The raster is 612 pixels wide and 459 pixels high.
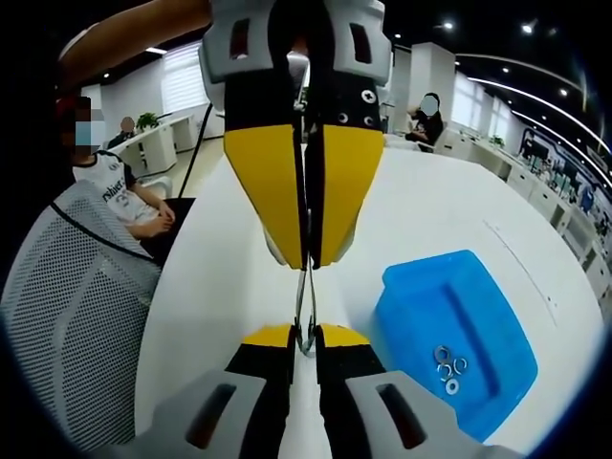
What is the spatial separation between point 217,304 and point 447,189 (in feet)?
1.707

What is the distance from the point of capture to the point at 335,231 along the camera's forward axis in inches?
2.52

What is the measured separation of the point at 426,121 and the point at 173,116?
15.234ft

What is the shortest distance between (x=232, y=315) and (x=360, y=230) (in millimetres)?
194

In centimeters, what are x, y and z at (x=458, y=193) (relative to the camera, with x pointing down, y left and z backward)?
(-10.0, -37.7, -39.8)

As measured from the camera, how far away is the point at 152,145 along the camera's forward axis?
2240 mm

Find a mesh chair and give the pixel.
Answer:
(67, 288)

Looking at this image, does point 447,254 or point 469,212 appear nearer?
point 447,254

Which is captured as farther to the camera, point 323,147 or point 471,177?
point 471,177

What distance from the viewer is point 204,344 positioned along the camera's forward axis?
0.467ft

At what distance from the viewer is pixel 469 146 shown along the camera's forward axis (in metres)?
2.002

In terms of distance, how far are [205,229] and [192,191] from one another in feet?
6.776

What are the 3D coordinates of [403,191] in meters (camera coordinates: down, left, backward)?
(-0.085, -0.193, -0.374)

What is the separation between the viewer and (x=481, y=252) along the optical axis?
0.237 metres

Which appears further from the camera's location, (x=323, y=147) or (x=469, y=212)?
(x=469, y=212)

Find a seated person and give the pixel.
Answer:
(116,191)

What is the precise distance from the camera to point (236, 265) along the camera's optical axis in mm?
217

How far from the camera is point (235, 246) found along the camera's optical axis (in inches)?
9.53

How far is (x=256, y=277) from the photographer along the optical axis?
20.6cm

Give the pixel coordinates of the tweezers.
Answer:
(304, 297)
